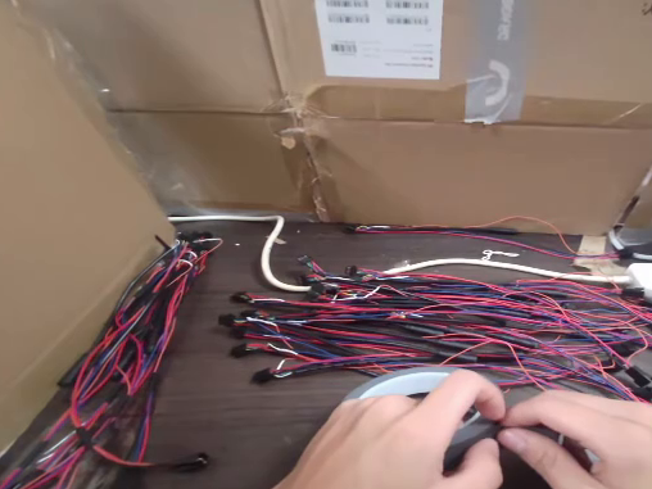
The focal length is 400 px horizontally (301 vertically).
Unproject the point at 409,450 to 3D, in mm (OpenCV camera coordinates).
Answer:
(34, 112, 153)

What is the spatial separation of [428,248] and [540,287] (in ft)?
0.48

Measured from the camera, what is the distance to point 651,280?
12.58 inches

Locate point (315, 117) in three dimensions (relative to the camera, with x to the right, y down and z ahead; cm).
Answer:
(-0.4, -16.1, 41.8)

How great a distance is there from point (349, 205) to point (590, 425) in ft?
1.33

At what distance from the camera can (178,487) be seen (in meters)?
0.26

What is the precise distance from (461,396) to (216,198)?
47.0cm

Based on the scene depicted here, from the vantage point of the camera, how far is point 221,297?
0.43 meters

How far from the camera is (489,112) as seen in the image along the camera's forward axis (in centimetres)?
35.4

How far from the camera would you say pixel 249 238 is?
0.53m

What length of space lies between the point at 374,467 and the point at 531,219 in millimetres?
406

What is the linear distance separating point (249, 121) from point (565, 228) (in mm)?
385

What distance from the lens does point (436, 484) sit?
0.494 feet

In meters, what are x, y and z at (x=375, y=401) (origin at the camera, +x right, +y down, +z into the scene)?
(0.023, 0.097, 0.180)

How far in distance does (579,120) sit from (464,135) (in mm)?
106

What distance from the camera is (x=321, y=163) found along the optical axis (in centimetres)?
46.7

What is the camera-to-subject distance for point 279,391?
1.024ft

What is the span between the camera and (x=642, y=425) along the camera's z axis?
0.446ft
